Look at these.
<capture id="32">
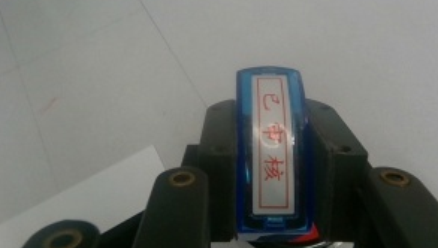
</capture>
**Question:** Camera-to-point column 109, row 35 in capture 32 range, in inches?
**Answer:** 9

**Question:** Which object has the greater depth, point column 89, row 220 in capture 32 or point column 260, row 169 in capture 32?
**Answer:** point column 89, row 220 in capture 32

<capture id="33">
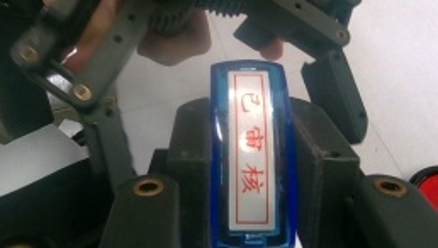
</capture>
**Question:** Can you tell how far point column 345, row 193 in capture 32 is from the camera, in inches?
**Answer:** 3

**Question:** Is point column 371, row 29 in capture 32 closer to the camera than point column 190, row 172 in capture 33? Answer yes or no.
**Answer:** no

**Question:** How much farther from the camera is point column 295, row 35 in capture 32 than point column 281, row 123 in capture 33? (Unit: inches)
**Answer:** 5

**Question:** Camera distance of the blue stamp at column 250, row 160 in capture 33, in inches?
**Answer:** 3

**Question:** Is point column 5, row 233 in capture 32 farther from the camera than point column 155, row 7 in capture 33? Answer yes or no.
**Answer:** yes

